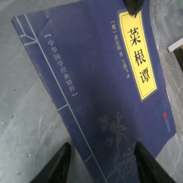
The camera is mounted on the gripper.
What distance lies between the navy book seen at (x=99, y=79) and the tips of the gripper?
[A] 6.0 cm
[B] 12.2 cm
A
